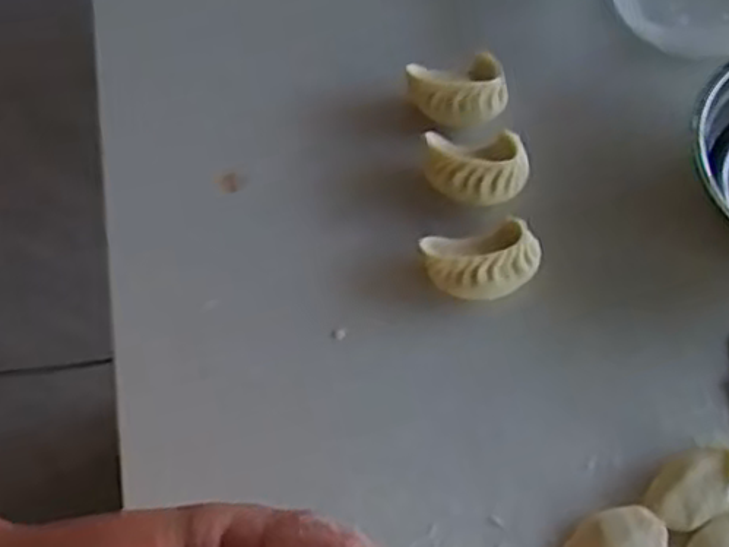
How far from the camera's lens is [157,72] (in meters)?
0.655

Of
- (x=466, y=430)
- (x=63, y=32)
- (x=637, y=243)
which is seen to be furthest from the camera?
(x=63, y=32)

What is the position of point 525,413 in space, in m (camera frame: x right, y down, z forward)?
(0.094, 0.081, 0.560)

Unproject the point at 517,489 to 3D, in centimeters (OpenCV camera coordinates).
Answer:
(8.6, 12.2, 54.1)

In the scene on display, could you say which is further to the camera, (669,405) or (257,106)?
(257,106)

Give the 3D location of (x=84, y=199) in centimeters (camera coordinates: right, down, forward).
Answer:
(-49.3, -13.0, 166.5)

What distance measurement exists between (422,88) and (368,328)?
163 millimetres

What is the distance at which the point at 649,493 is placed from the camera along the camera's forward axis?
0.529 metres

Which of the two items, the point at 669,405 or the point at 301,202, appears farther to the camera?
the point at 301,202

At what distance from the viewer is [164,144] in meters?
0.627

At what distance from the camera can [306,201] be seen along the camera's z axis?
2.046 feet

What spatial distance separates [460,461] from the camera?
21.64 inches

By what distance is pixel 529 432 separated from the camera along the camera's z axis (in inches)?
21.85

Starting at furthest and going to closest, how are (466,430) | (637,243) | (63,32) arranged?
1. (63,32)
2. (637,243)
3. (466,430)

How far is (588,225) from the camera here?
617 millimetres

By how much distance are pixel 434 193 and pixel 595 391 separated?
0.159 m

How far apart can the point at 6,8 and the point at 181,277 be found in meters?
1.342

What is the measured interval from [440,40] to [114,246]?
0.889 feet

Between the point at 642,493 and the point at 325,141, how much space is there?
0.969 feet

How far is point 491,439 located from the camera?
55.4 cm

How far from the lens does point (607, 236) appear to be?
2.019ft

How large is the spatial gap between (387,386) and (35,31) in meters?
1.368

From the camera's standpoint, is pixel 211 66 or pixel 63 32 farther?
pixel 63 32
